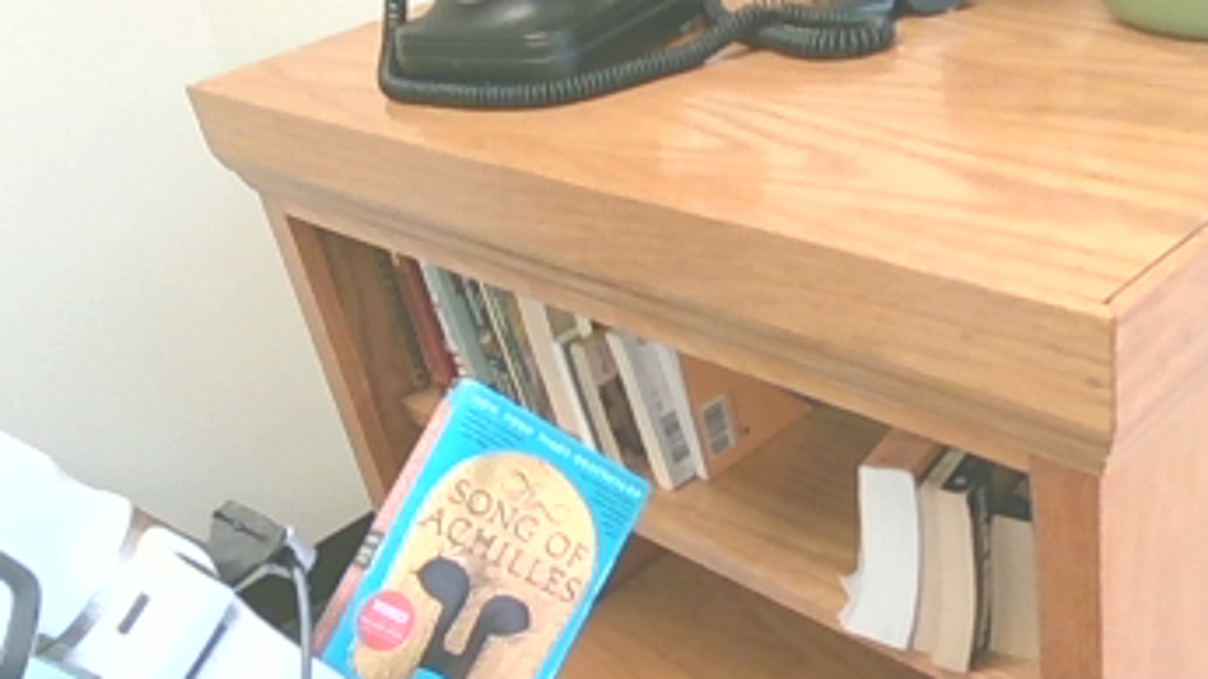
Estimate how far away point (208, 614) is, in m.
0.630
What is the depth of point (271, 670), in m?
0.640
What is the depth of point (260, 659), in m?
0.638
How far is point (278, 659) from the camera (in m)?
0.642
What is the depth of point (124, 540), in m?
0.655
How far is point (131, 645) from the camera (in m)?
0.631
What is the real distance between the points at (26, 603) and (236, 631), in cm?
8.9
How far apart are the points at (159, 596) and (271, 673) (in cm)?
6.3
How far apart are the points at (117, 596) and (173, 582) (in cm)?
3.1
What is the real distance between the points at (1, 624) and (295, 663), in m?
0.124
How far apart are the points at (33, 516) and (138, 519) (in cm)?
5.3
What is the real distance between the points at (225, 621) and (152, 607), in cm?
3.3
